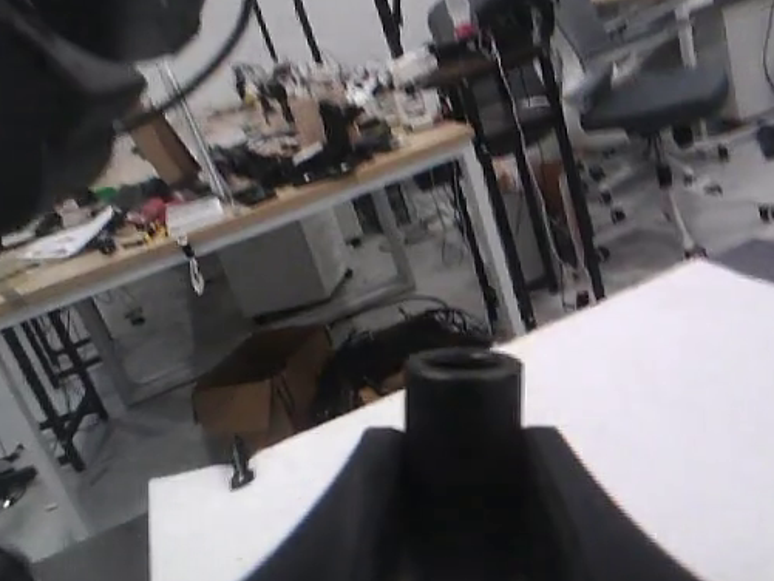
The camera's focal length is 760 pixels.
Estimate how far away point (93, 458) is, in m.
2.42
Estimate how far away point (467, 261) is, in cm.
309.0
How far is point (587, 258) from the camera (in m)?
2.43
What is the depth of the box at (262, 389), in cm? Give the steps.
True span: about 37.0 cm
Opposite edges: (195, 418), (324, 363)
Span in the image = sqrt((324 - 195)^2 + (418 - 363)^2) = 140 px
Depth = focal length * true span / span in the image = 760 * 37.0 / 140 = 200.9 cm
